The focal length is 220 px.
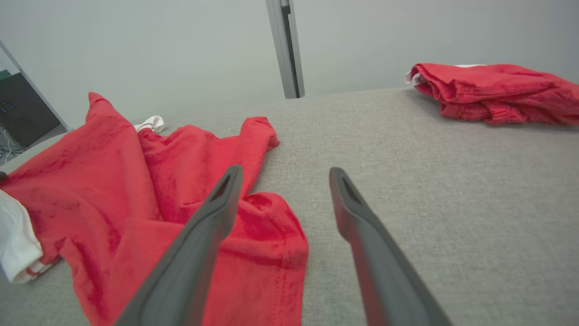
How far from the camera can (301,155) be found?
0.801 ft

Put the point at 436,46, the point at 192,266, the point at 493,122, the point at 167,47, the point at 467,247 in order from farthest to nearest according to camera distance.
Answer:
the point at 167,47, the point at 436,46, the point at 493,122, the point at 467,247, the point at 192,266

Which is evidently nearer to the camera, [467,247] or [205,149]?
[467,247]

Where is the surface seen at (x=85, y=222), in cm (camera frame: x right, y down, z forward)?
(-19.6, 6.0, 20.7)

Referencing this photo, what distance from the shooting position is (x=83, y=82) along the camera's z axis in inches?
31.12

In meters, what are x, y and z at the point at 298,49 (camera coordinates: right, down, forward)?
(0.028, -0.312, 0.621)

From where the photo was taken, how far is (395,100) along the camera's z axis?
0.33m

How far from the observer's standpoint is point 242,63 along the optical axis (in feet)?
2.18

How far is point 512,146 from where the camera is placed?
0.21m

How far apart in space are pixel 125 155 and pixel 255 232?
0.22 metres

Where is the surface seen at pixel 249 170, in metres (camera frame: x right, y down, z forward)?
(-0.037, 0.010, 0.211)

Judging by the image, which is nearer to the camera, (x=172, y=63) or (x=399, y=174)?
(x=399, y=174)

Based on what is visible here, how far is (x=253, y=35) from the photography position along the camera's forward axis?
2.010 feet

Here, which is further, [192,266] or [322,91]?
[322,91]

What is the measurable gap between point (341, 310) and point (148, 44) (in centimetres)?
83.6

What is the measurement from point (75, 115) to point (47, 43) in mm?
290

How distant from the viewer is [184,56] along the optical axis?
676 mm

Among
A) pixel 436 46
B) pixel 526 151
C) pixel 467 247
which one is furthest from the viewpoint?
pixel 436 46

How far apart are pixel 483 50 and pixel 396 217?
2.150 ft

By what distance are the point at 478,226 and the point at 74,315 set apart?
30.2cm

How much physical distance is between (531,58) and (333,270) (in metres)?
0.80

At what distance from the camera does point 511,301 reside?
11.8cm

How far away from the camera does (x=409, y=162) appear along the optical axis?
211 mm
